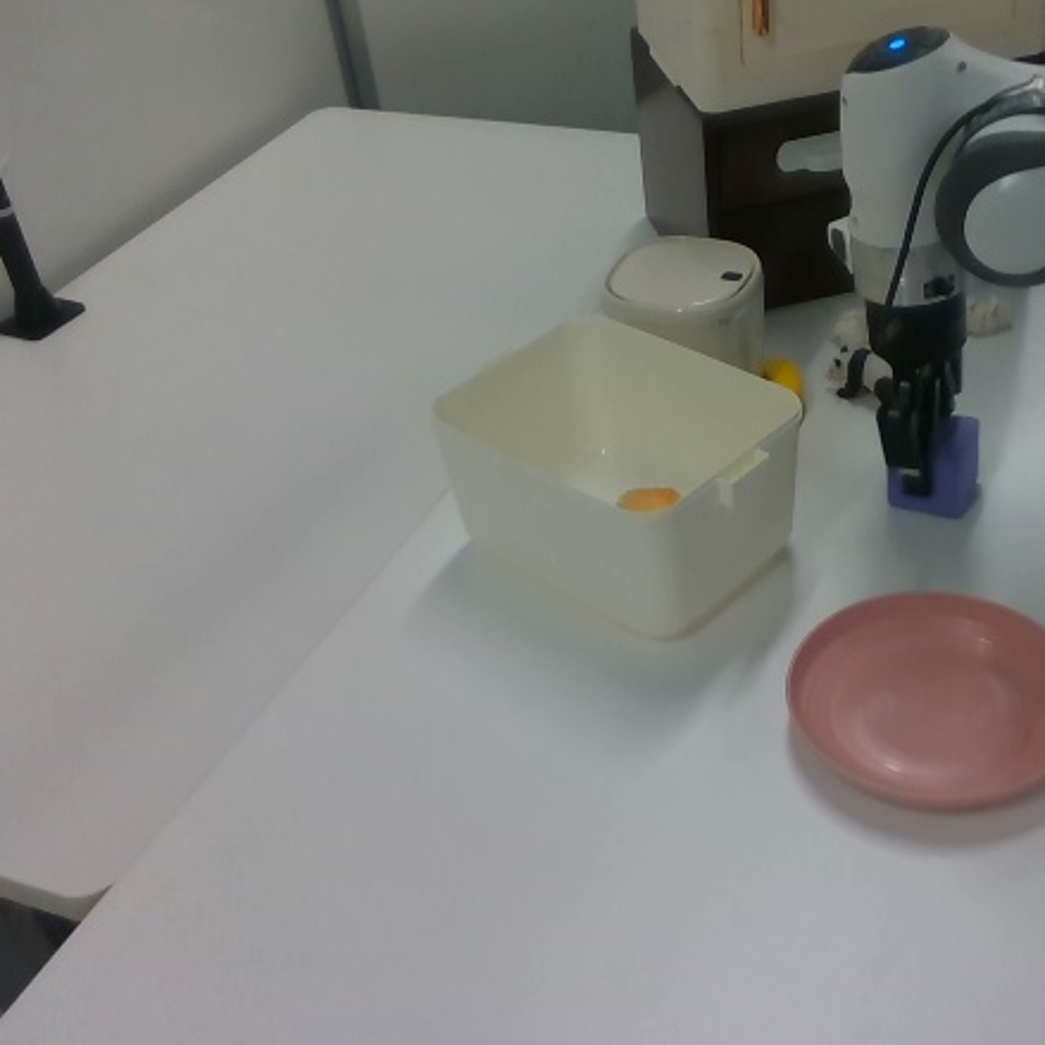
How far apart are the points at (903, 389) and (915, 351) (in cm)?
3.5
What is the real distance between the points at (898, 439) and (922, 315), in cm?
9.6
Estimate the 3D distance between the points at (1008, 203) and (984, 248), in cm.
3.3
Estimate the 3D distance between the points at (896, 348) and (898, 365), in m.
0.014
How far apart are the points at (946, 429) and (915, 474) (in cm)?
7.1
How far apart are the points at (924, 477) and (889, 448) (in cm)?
5.6
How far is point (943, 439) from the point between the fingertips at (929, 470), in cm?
3.1
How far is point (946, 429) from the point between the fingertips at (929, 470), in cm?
3.6
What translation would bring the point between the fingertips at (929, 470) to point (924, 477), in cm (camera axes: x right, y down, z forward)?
-1.0, 0.6, -4.0
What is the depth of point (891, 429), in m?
1.079
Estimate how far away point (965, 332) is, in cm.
107.7
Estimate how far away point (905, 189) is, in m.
0.981
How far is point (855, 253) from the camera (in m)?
1.042
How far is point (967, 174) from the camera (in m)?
0.893
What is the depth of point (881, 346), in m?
1.078
